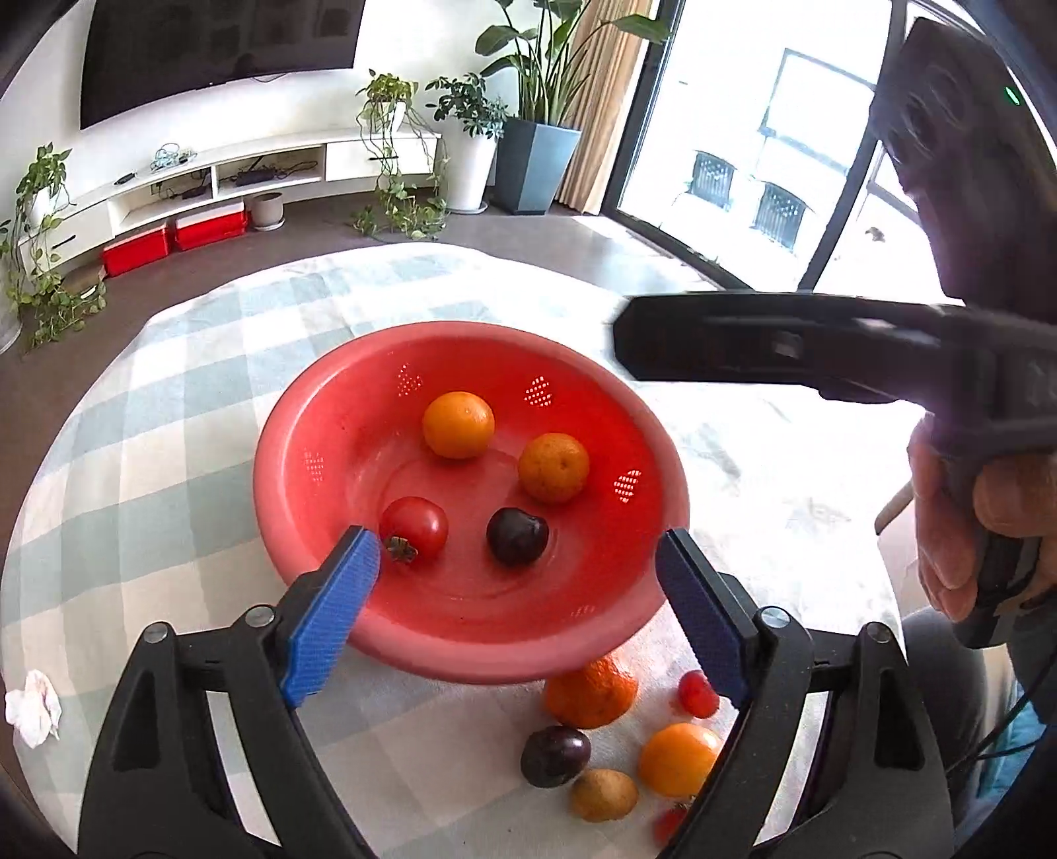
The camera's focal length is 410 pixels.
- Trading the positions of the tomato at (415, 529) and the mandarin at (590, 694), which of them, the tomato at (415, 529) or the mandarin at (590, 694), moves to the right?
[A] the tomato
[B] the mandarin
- A
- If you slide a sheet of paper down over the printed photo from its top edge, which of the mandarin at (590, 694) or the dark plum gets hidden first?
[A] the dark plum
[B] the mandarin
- A
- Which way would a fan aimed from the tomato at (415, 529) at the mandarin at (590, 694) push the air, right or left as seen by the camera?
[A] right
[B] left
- A
